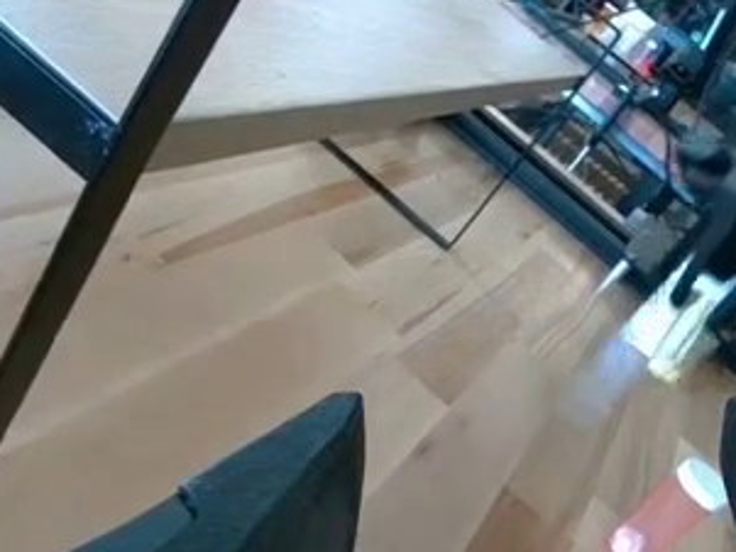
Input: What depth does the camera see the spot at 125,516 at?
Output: 260 mm
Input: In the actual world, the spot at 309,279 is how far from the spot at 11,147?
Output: 145 mm
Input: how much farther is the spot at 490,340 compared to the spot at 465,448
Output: 92 mm
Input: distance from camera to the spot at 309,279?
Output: 419 mm
